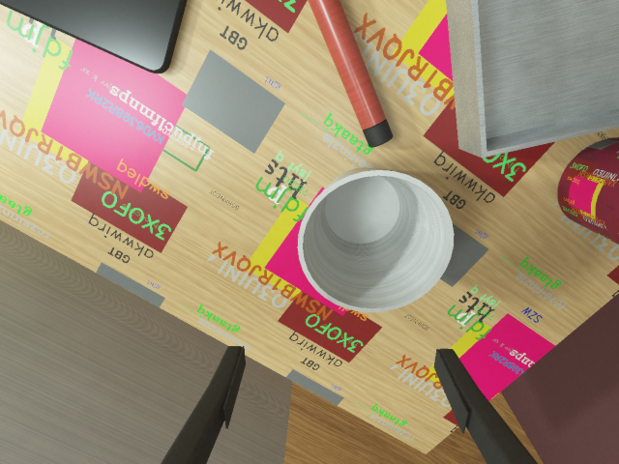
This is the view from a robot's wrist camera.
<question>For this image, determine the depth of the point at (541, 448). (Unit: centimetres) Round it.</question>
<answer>56 cm</answer>
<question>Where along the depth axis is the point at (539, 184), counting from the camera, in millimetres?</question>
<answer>266 mm</answer>
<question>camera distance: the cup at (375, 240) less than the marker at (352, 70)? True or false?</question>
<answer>false</answer>
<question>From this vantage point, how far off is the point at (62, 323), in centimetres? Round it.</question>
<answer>62 cm</answer>
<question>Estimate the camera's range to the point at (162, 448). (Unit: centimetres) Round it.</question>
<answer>55 cm</answer>
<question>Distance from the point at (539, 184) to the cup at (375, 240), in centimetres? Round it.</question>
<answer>13 cm</answer>
